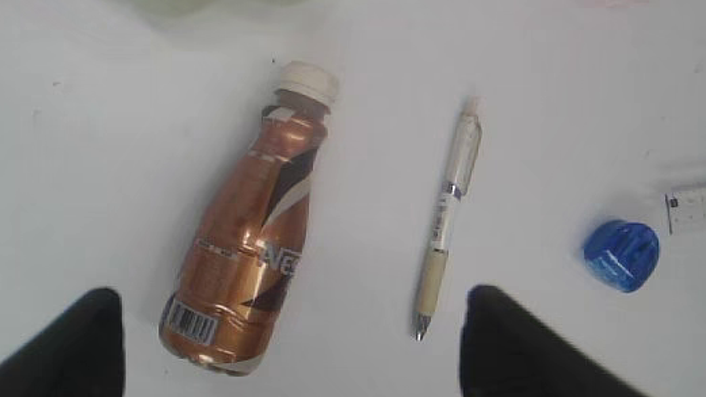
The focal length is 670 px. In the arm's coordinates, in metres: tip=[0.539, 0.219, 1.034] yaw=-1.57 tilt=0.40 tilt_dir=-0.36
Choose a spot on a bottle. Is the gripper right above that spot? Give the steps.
Bottle: at (218, 317)
Where the gripper would land: (224, 224)
Gap right in the picture ≈ -0.002 m
Gap up in the picture ≈ -0.045 m
Picture right, in the arm's axes = (cos(yaw), sin(yaw)) = (cos(-1.57), sin(-1.57)) = (0.001, -1.000)
Picture up, in the arm's axes = (-sin(yaw), cos(yaw)) = (1.000, 0.001)
Move = gap right × picture right + gap up × picture up = -0.002 × (0.001, -1.000) + (-0.045) × (1.000, 0.001) = (-0.045, 0.002) m
Goal = tip + move = (0.539, 0.219) + (-0.045, 0.002) = (0.494, 0.221) m
Distance to move = √((-0.045)² + 0.002²) = 0.045 m
Lined up (within 0.02 m)? 0.045 ≥ 0.02, so no
